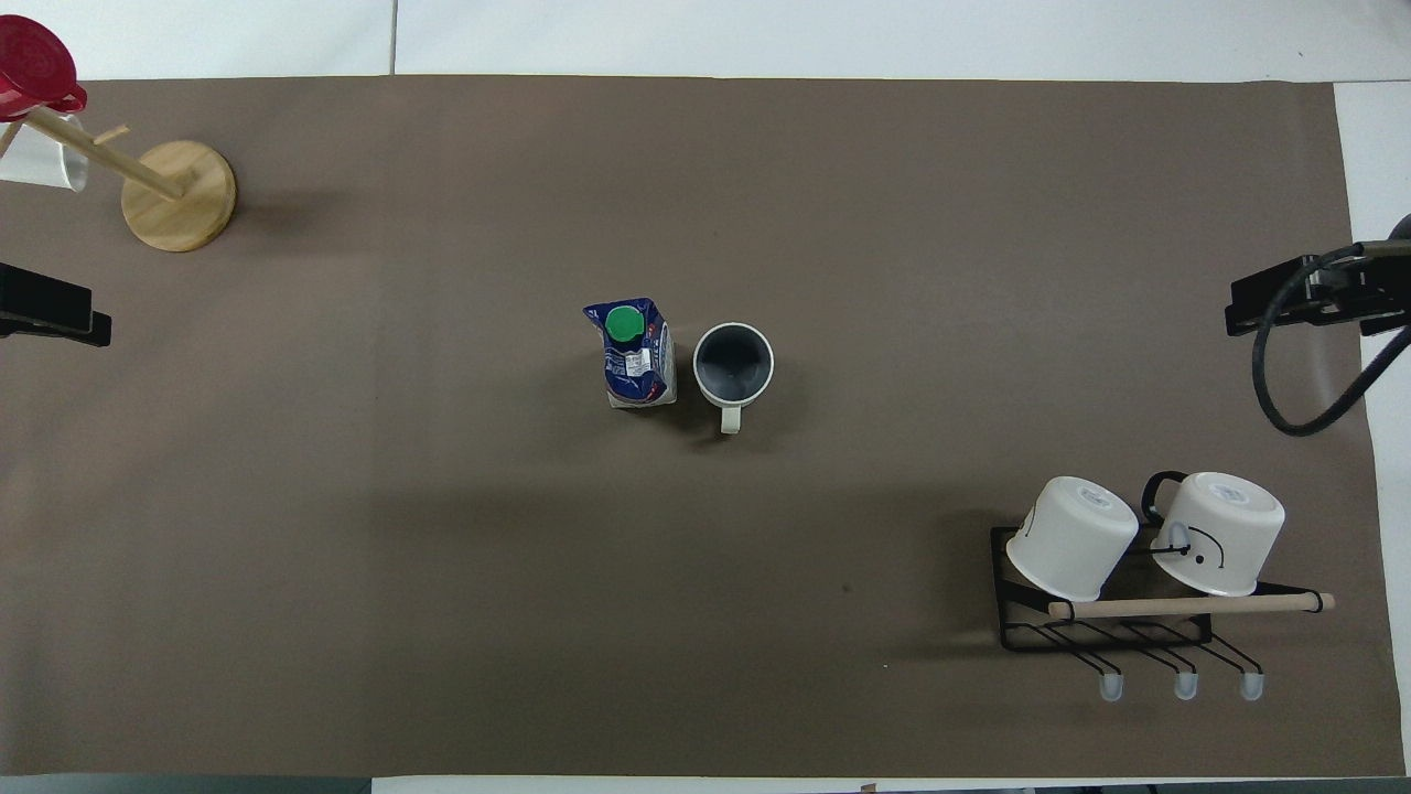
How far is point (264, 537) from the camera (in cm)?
83.9
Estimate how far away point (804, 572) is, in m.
0.838
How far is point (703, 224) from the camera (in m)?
0.879
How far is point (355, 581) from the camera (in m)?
0.827
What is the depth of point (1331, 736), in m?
0.813
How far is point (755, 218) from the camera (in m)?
0.880
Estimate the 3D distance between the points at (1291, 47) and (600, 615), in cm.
106.0
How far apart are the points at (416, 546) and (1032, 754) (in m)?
0.710
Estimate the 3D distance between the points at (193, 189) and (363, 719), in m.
0.633
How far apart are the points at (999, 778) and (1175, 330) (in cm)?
53.7
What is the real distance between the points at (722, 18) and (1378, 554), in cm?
96.6
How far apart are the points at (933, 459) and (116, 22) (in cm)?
111.1
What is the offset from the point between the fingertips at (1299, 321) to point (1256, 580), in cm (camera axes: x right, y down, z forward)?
10.4, 22.3, 18.3
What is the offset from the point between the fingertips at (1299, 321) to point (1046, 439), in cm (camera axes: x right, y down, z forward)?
-2.5, 10.0, 32.9
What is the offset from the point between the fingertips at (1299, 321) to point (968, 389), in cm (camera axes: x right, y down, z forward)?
-11.1, 4.4, 33.4
